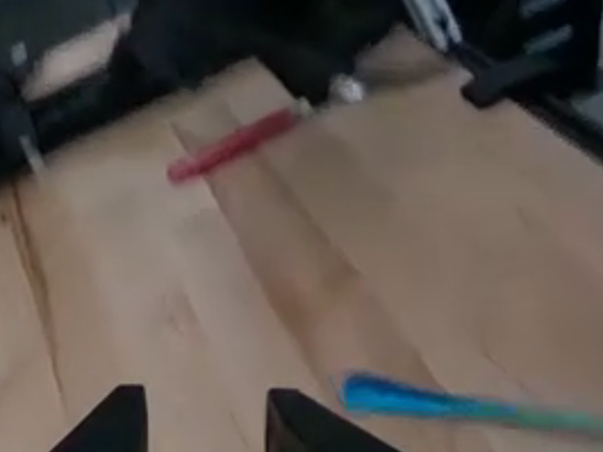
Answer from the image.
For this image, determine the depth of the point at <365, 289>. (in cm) 42.1
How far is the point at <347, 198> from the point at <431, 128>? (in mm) 79
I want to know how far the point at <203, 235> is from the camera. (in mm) 485
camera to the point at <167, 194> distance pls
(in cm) 52.6
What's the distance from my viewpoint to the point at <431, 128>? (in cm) 51.5
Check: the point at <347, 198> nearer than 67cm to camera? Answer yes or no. Yes
